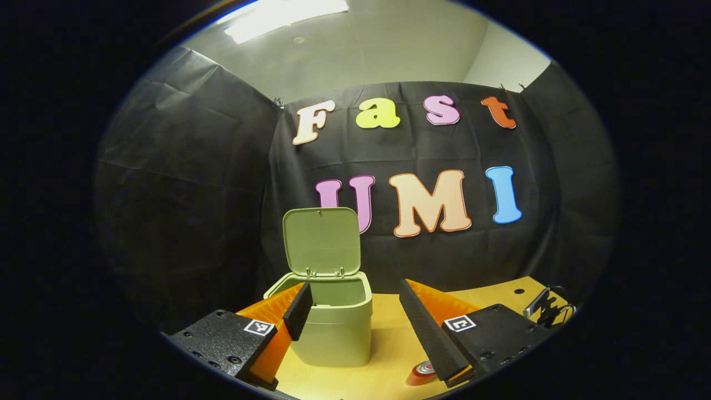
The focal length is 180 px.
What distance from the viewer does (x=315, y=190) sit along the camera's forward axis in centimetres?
86.4

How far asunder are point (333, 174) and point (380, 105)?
49.4 cm

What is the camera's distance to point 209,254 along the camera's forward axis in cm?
52.5

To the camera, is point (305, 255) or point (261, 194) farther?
point (261, 194)

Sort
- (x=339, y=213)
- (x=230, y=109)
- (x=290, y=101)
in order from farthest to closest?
(x=290, y=101), (x=230, y=109), (x=339, y=213)

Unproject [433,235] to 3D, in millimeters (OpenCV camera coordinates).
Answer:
(330, 155, 683)

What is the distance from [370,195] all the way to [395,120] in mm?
451

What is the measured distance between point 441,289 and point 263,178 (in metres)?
1.12

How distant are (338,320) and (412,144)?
2.574 ft

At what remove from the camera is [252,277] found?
2.474 feet

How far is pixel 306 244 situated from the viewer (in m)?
0.42

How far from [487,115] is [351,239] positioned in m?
0.94

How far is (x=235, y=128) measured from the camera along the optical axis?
657mm

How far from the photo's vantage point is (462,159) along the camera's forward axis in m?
0.66

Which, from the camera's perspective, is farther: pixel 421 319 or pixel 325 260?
pixel 325 260

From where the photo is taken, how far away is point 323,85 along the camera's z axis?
135.4 centimetres

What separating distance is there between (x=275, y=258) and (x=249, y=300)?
326 millimetres

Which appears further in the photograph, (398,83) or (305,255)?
(398,83)

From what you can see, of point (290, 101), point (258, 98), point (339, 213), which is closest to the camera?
point (339, 213)

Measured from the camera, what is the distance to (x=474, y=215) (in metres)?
0.63

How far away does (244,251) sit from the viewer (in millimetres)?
730

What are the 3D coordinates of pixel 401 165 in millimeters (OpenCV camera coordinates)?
(206, -190, 744)

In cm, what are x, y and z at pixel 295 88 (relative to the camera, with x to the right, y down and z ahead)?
(-63.0, -138.8, 144.3)
